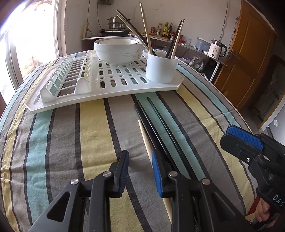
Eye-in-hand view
the black chopsticks at [167, 128] depth estimate: 164 mm.
the white utensil cup at [161, 67] behind the point at [107, 185] (depth): 136 mm.
relative depth the white drying rack at [114, 89] wrt the pale wooden chopstick at [145, 137]: 51 mm.
